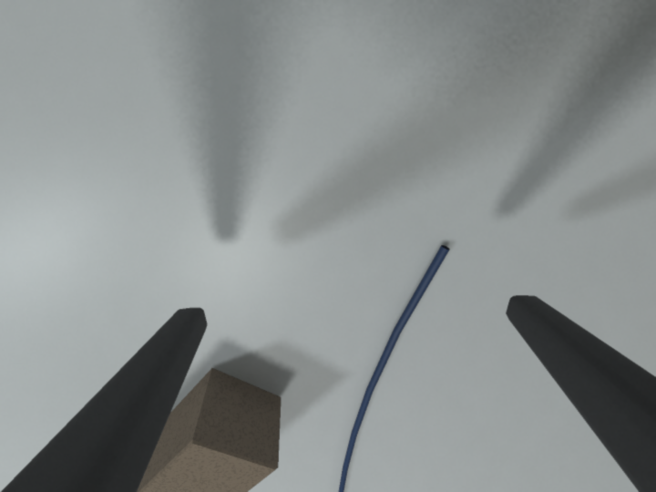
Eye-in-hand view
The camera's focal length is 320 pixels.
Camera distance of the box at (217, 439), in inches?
5.0

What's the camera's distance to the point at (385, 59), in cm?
9.5

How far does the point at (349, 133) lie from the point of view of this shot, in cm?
10.4

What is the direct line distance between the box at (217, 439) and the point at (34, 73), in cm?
13.6

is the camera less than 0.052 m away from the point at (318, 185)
nope

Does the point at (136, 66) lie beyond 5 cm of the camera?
yep

